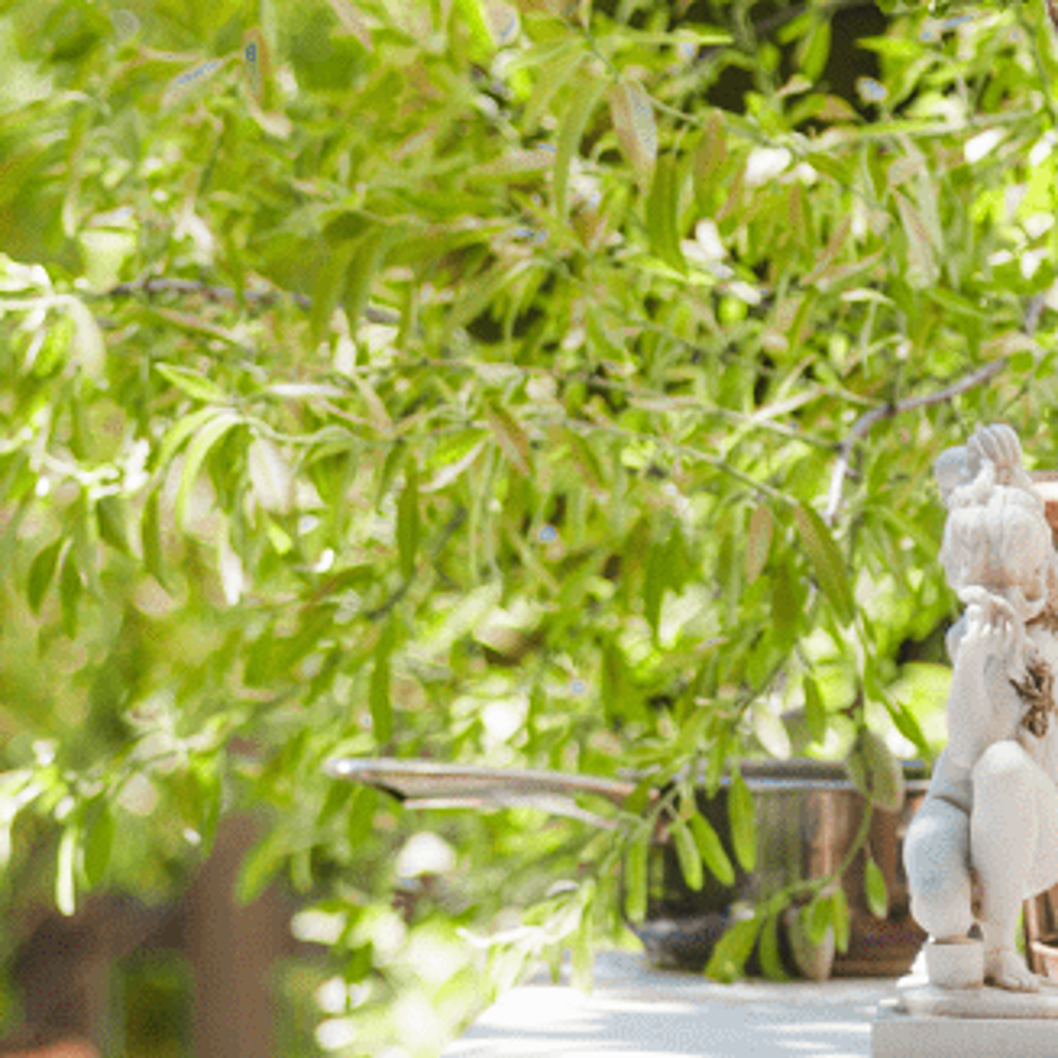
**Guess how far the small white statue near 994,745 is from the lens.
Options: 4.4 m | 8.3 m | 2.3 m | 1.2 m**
1.2 m

